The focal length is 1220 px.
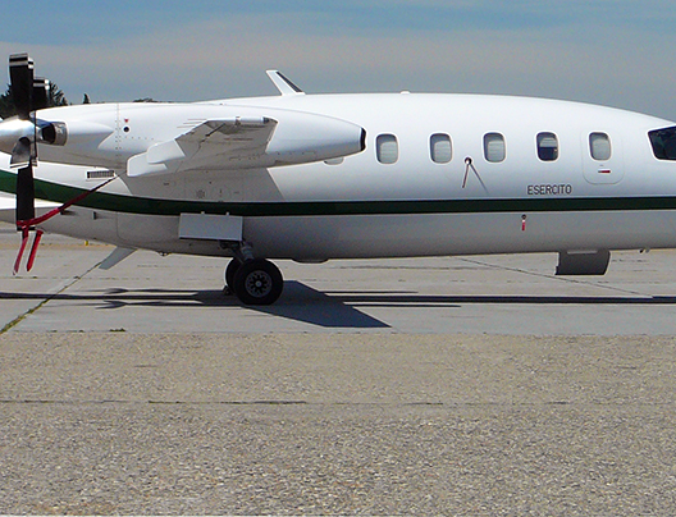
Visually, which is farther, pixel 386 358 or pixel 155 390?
pixel 386 358

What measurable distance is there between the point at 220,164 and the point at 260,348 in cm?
521

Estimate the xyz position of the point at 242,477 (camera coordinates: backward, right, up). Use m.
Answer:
(-7.37, -0.58, -1.32)

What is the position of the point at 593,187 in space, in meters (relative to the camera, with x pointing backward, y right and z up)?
(-18.71, 3.89, 1.09)

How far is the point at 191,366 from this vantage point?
1184 centimetres

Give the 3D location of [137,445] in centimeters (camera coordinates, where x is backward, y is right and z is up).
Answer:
(-822, -135, -127)

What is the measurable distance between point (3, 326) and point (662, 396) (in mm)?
8166

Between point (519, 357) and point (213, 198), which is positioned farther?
point (213, 198)

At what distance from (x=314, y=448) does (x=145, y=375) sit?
11.3 feet

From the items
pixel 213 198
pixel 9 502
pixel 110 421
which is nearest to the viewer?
pixel 9 502

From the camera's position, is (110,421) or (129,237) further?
(129,237)

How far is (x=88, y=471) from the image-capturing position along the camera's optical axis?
7.49m

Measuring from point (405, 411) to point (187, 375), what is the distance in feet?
8.32

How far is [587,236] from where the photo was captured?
62.1 feet

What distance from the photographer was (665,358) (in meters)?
12.6

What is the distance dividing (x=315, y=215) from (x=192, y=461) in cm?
1082

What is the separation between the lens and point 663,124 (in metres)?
19.3

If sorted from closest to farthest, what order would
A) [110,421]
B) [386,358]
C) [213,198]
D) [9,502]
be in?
1. [9,502]
2. [110,421]
3. [386,358]
4. [213,198]

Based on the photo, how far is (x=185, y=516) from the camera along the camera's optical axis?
6511mm

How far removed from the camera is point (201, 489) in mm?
7086

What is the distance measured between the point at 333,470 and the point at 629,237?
1242 centimetres

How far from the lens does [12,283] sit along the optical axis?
69.9 ft

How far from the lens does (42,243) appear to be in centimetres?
3438
